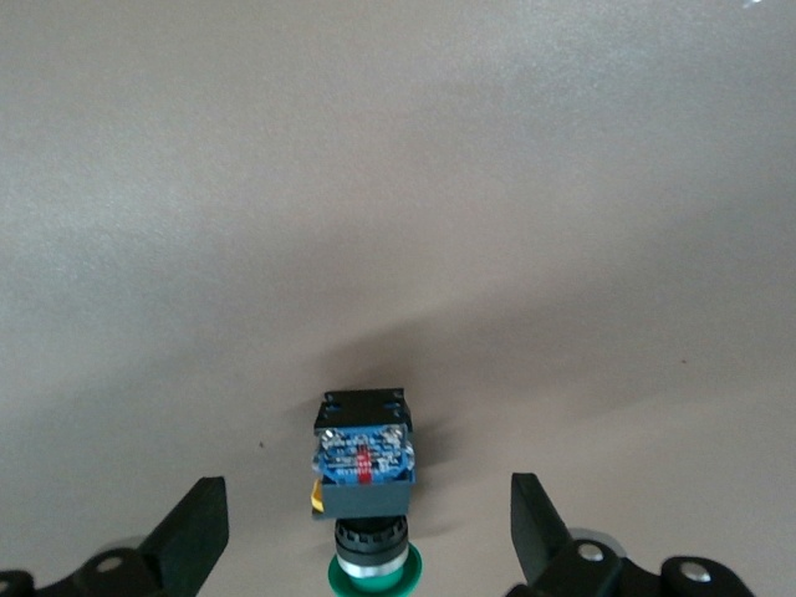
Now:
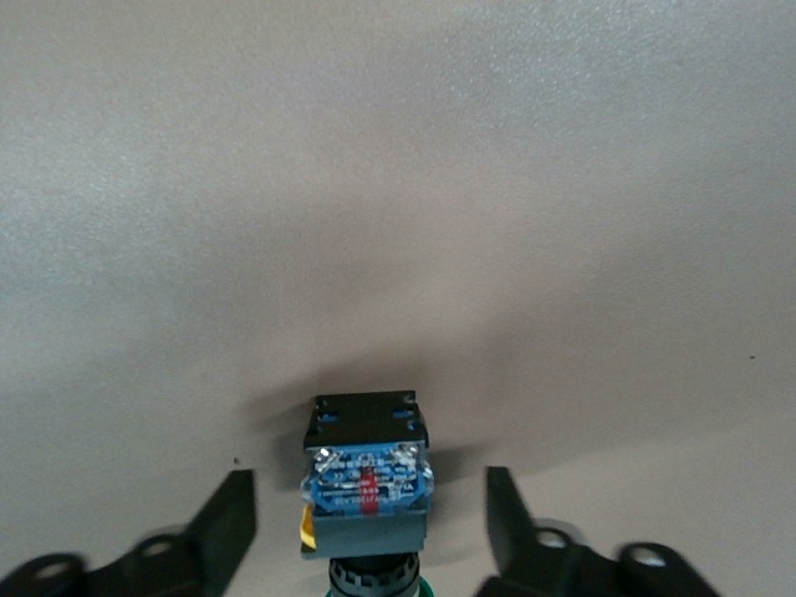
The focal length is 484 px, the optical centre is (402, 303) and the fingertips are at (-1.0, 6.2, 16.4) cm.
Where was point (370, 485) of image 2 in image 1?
[365, 459]
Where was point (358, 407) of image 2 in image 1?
[357, 400]
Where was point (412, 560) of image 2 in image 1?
[401, 522]
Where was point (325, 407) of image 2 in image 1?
[330, 400]
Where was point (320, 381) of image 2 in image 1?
[328, 379]
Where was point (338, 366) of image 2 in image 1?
[342, 367]
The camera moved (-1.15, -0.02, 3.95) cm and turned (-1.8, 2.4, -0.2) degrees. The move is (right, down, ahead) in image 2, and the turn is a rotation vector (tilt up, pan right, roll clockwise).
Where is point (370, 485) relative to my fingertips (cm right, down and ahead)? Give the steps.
Match in image 1: (365, 459)
Lens distortion: small
Without the rotation = (365, 459) rotated by (1.8, -2.4, 0.2) degrees = (344, 443)
Parallax in y = 443 - 485 = -42 px
Pixels from centre = 443 - 303 = 140 px
Depth = (focal length * move down - pixels from centre * move ahead) / parallax = (484 * (-0.02) - 140 * 3.95) / (-42) = (-9.68 - 553) / (-42) = -562.68 / (-42) = 13.4 cm
Right of the camera = (x - centre x) * depth / focal length = (370 - 402) * 13.4 / 484 = -0.9 cm
Down from the camera = (y - centre y) * depth / focal length = (485 - 303) * 13.4 / 484 = 5.0 cm
From the fingertips = (right, down, depth) - fingertips = (-0.9, 5.0, 13.4) - (-1.0, 6.2, 16.4) = (0.1, -1.2, -3.0) cm
Would closing now pinch that exact spot? maybe
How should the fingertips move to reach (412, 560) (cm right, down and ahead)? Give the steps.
Match in image 1: (401, 522)
Lens distortion: small
Without the rotation = (401, 522) rotated by (1.8, -2.4, 0.2) degrees = (380, 504)
Parallax in y = 504 - 560 = -56 px
Pixels from centre = 504 - 303 = 201 px
Depth = (focal length * move down - pixels from centre * move ahead) / parallax = (484 * (-0.02) - 201 * 3.95) / (-56) = (-9.68 - 793.95) / (-56) = -803.63 / (-56) = 14.4 cm
Right of the camera = (x - centre x) * depth / focal length = (412 - 402) * 14.4 / 484 = 0.3 cm
Down from the camera = (y - centre y) * depth / focal length = (560 - 303) * 14.4 / 484 = 7.6 cm
From the fingertips = (right, down, depth) - fingertips = (0.3, 7.6, 14.4) - (-1.0, 6.2, 16.4) = (1.3, 1.4, -2.0) cm
Would closing now pinch that exact spot? maybe
